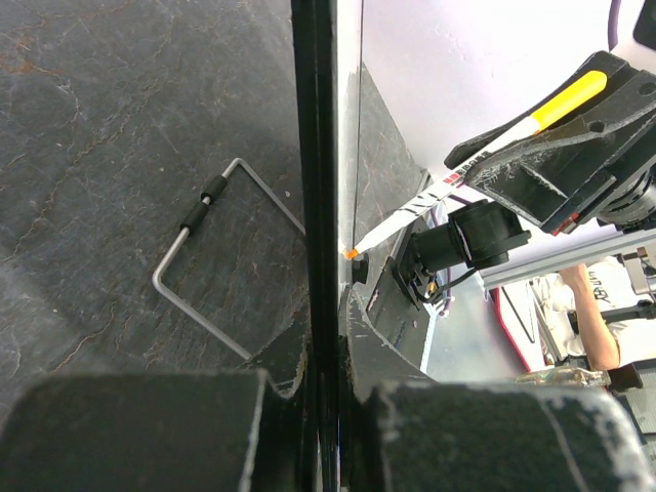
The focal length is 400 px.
Prompt: Is the yellow-ended white marker seen at (590, 84) less than 10 in from where the fingers end? (Y/N)
Response: Y

